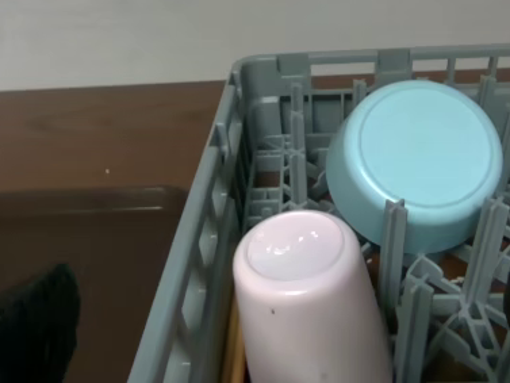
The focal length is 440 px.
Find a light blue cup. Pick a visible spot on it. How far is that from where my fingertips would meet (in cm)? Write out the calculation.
Where the fingertips would meet: pixel (280, 298), depth ≈ 9.5 cm
Light blue cup: pixel (415, 146), depth ≈ 26.8 cm
Ahead = object depth - fingertip depth = 26.8 - 9.5 = 17.3 cm
Right of the fingertips ≈ 8.2 cm
Down from the fingertips ≈ -2.9 cm
Distance = √(ahead² + right² + down²) = √(17.3² + 8.2² + (-2.9)²) = 19.4 cm
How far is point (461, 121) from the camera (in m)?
0.272
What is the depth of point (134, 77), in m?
0.620
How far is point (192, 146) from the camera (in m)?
0.471
